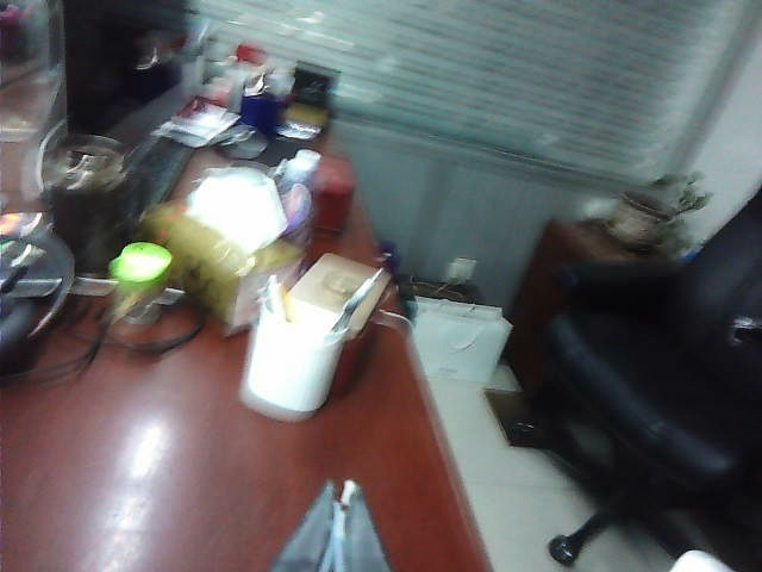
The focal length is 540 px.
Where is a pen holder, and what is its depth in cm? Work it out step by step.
Pixel: (292, 360)
Edge pixels: (247, 353), (329, 382)
Size in pixels = √((329 − 247)² + (382 − 353)²) = 87 px
Actual size ≈ 8.8 cm
Distance = focal length × actual size / size in pixels = 540 × 8.8 / 87 = 54.6 cm
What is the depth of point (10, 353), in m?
0.48
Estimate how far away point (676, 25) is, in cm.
167.3
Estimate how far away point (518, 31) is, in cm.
163.1
